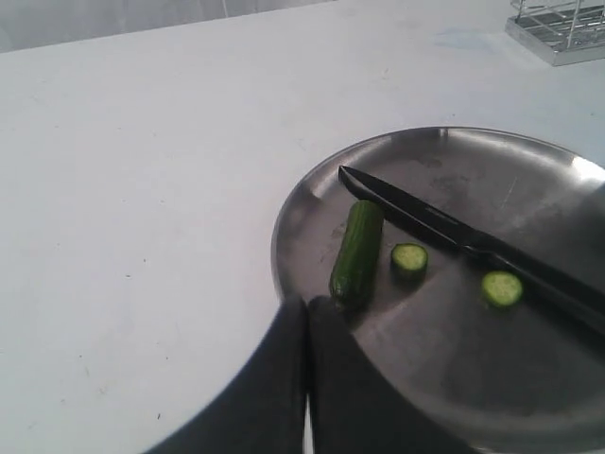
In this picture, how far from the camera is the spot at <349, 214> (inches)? 12.4
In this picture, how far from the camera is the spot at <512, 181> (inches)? 13.4
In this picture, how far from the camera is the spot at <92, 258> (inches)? 12.5
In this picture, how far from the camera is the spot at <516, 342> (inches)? 9.7
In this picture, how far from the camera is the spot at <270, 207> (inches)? 13.7
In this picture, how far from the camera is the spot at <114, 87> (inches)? 20.9
